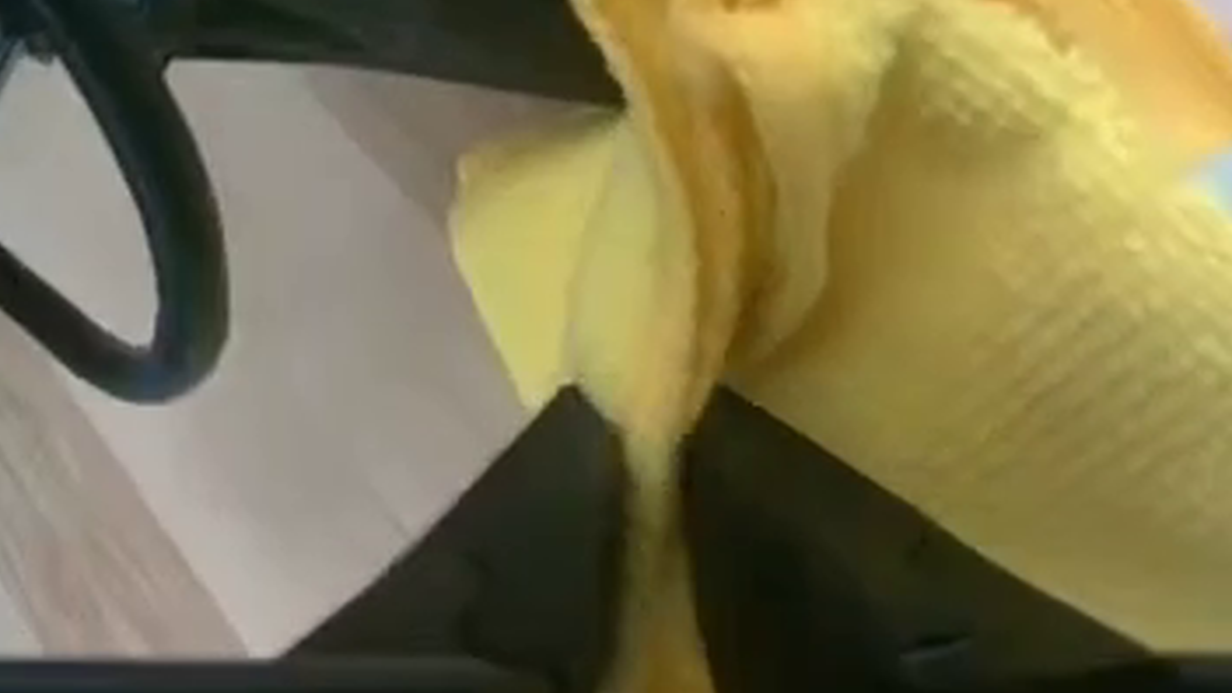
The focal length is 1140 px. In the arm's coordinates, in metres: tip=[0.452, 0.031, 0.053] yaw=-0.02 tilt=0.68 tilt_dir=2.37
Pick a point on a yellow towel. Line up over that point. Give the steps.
Yellow towel: pixel (890, 225)
Spot straight below the gripper: (824, 390)
Error right in the picture ≈ 0.020 m
Error up in the picture ≈ 0.019 m
Picture right, in the arm's axes = (cos(yaw), sin(yaw)) = (cos(-0.02), sin(-0.02)) = (1.000, -0.020)
Picture up, in the arm's axes = (-sin(yaw), cos(yaw)) = (0.020, 1.000)
Move = error right · picture right + error up · picture up = 0.020 · (1.000, -0.020) + 0.019 · (0.020, 1.000) = (0.020, 0.019) m
Target = tip + move = (0.452, 0.031) + (0.020, 0.019) = (0.472, 0.050) m
Distance to move = √(0.020² + 0.019²) = 0.028 m
Lined up before the move (within 0.02 m)? 0.028 ≥ 0.02, so no
